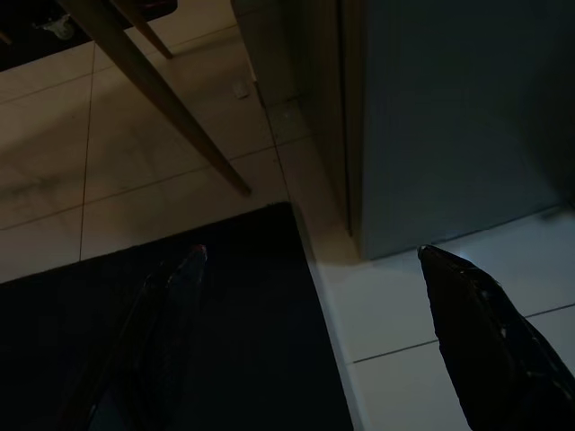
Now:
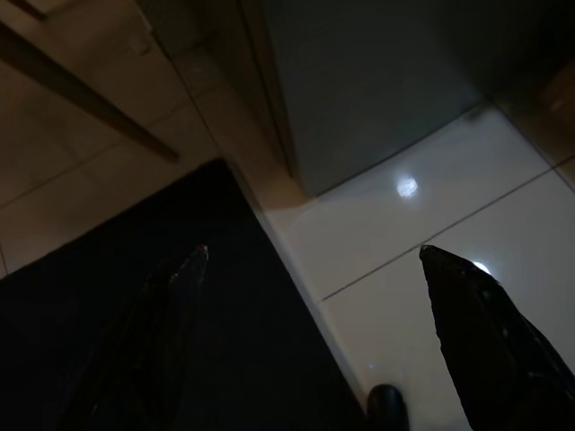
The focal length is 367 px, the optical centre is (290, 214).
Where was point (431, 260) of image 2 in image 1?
on the gripper
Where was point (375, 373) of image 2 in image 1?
out of view
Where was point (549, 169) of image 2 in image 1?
out of view
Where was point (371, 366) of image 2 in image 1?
out of view
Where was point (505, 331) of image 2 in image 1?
on the gripper
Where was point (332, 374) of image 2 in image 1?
out of view
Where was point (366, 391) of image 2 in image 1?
out of view
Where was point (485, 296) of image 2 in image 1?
on the gripper
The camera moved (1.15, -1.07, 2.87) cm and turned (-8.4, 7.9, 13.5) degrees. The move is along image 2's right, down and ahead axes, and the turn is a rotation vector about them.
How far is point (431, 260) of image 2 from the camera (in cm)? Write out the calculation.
Same point in image 1: it moves with the camera, so can't triangulate
Depth by eye ≈ 10.6 cm
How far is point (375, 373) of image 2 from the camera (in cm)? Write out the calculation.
Same point in image 1: out of view, so can't triangulate
Depth by eye ≈ 66.6 cm
